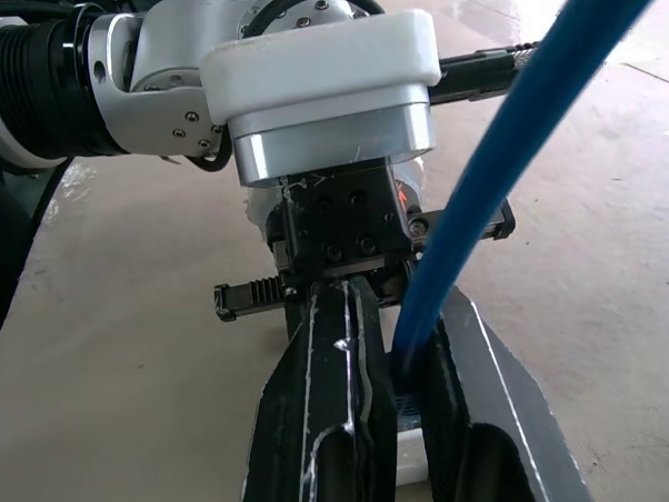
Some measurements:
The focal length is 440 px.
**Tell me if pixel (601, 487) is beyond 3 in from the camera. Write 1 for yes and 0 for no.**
1

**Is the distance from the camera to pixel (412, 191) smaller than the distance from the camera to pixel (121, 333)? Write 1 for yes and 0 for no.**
1

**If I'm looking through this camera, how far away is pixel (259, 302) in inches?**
Approx. 6.1 in

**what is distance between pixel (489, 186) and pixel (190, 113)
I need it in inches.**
Approx. 5.8 in

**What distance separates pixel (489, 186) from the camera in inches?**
Approx. 2.2 in

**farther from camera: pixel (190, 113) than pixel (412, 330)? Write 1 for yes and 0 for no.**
1

